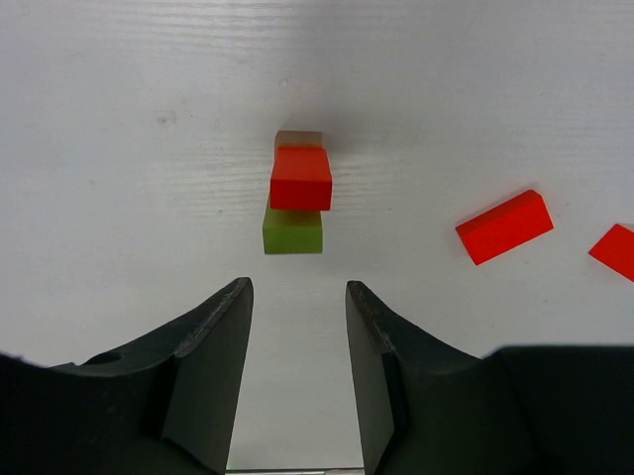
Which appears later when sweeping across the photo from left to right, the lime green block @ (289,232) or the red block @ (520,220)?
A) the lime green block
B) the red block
B
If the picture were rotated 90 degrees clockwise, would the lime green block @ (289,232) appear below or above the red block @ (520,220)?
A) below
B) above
B
